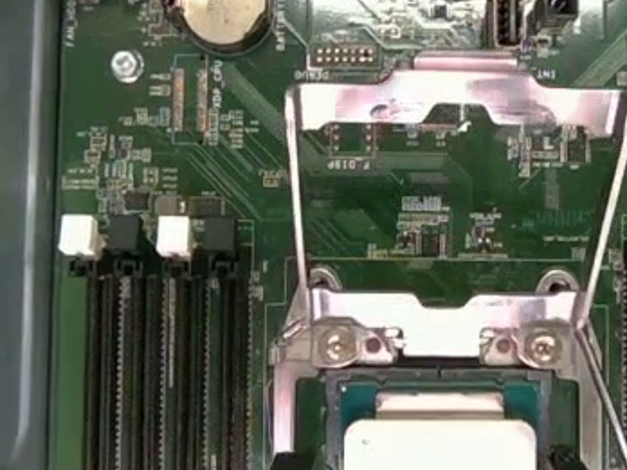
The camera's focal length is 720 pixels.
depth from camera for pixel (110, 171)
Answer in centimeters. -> 17.4
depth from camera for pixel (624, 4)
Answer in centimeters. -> 16.1
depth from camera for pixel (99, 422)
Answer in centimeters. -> 17.3
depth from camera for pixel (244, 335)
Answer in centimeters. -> 16.9
